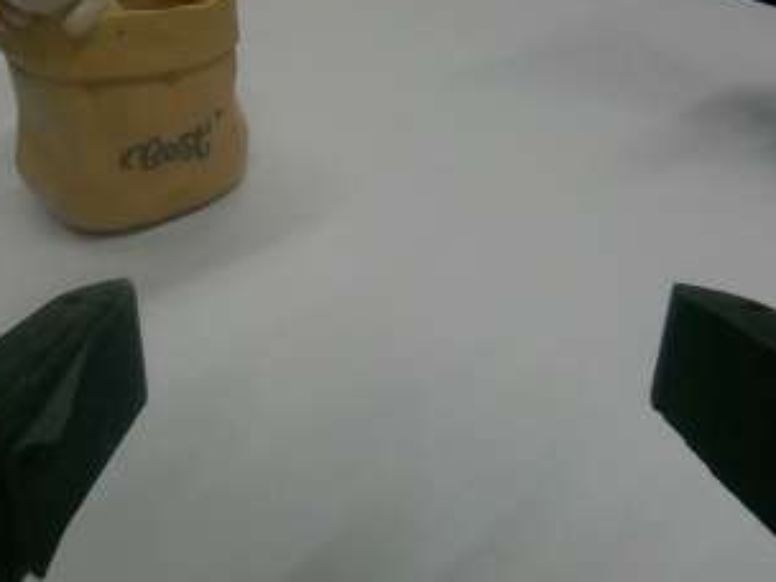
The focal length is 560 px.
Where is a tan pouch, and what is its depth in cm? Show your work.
Position in the image: (134, 128)
Edges: (18, 114), (232, 79)
Apparent size = √((232 − 18)² + (114 − 79)²) = 217 px
True size ≈ 7.1 cm
Depth = focal length × true size ÷ apparent size = 560 × 7.1 ÷ 217 = 18.3 cm
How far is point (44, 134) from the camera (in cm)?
17.9
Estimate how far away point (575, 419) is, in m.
0.164
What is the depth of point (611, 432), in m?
0.162
